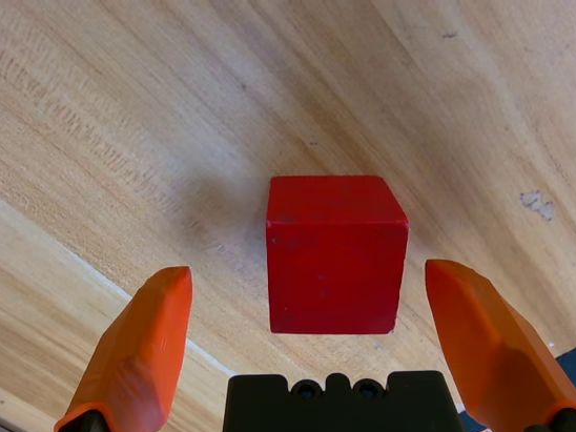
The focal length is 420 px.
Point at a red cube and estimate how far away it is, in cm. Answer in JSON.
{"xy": [336, 253], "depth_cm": 11.7}
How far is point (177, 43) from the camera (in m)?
0.129
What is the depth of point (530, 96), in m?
0.136
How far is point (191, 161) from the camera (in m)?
0.147
